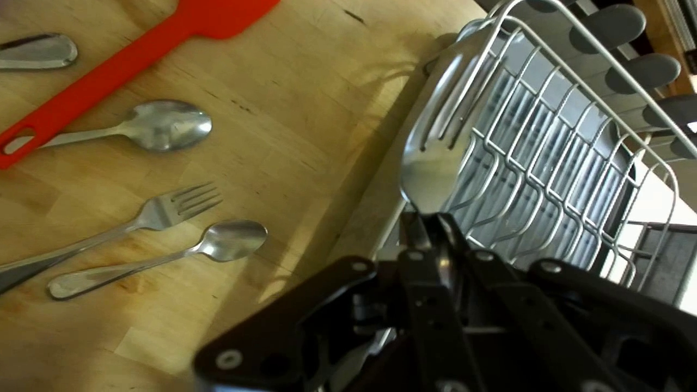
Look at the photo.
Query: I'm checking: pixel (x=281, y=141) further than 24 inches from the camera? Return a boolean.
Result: False
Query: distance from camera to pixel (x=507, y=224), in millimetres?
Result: Relative to the camera, pixel (x=507, y=224) sits at a depth of 397 millimetres.
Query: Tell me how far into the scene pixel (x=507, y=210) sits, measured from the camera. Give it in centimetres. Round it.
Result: Pixel (x=507, y=210) sits 39 centimetres from the camera.
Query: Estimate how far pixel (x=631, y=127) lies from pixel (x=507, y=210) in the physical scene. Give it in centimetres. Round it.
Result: In the real scene, pixel (x=507, y=210) and pixel (x=631, y=127) are separated by 17 centimetres, point to point.
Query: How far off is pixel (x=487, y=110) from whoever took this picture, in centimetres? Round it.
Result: Pixel (x=487, y=110) sits 39 centimetres from the camera.
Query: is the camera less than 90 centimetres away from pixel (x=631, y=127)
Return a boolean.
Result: True
